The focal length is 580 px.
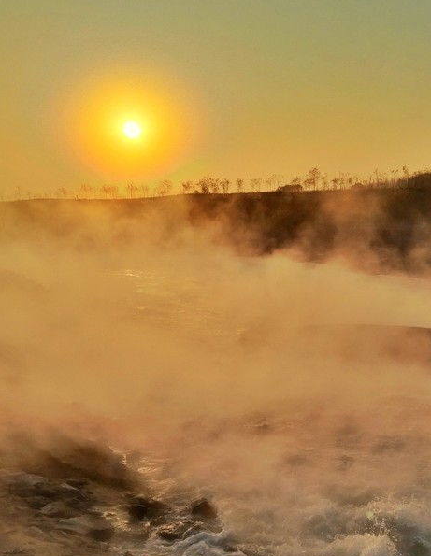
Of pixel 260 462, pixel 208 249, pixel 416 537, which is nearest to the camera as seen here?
pixel 416 537

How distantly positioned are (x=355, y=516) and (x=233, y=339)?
6.43 metres

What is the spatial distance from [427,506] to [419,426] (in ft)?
6.60

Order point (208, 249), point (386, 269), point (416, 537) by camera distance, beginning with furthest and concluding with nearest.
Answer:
point (208, 249) > point (386, 269) > point (416, 537)

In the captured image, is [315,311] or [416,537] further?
[315,311]

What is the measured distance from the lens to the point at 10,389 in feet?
26.1

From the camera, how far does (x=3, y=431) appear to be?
21.1 ft

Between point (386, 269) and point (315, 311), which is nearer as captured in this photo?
point (315, 311)

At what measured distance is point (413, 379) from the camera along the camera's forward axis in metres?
9.49

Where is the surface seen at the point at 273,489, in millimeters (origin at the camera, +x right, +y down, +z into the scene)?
(602, 2196, 5950)

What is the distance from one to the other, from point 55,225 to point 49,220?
2.87 meters

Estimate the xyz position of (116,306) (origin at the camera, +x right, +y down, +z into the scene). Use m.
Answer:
(-2.50, 0.72, 14.85)

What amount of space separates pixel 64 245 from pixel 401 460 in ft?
87.7

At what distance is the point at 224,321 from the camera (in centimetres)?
1308

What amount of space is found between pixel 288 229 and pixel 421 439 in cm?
2522

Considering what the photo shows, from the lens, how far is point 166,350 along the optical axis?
11158 millimetres

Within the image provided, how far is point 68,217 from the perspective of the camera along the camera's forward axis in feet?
129

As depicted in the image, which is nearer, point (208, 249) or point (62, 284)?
point (62, 284)

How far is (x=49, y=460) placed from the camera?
6.02 metres

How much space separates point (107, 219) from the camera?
3819 cm

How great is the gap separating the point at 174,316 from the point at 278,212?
71.2 feet

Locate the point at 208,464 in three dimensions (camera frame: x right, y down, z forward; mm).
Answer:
(-85, 2142, 6594)

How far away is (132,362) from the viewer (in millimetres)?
10388
